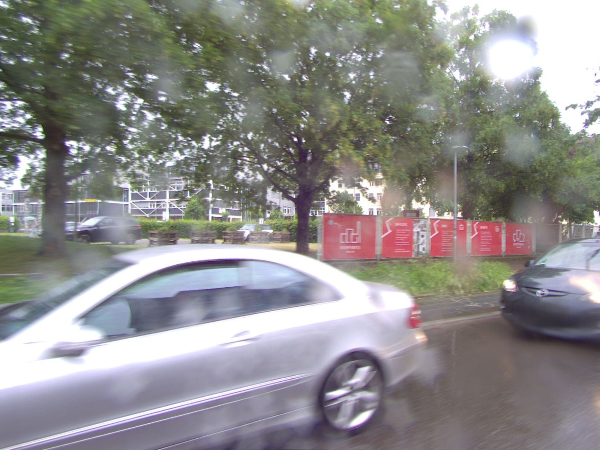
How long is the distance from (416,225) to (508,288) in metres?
8.25

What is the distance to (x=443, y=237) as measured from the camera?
15.1 meters

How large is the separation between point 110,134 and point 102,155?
24.7 ft

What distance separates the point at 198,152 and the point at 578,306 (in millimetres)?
15055

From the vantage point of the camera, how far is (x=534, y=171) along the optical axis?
15.8 metres

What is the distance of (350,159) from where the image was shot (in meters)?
9.72

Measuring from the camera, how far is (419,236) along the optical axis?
1438cm

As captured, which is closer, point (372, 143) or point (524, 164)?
point (372, 143)

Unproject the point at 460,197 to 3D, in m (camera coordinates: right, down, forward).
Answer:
(7.75, -1.28, 17.98)

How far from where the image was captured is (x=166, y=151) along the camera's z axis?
17030mm

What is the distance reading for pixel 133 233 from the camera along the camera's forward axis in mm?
21711

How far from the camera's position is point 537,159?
16053mm

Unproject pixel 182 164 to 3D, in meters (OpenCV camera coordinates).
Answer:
(-5.20, -2.60, 16.29)

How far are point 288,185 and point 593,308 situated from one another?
14099mm

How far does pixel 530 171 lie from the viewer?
16499 millimetres

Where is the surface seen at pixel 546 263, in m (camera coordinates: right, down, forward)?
(3.54, 0.52, 5.36)

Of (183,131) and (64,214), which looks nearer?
(183,131)

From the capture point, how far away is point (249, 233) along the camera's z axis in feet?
86.6

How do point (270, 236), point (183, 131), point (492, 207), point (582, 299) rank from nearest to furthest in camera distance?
point (582, 299), point (183, 131), point (492, 207), point (270, 236)

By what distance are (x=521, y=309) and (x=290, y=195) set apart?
10.7m

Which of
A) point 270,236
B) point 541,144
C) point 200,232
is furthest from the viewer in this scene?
point 270,236

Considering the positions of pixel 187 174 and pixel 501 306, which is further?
pixel 187 174

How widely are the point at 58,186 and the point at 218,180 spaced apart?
901 cm
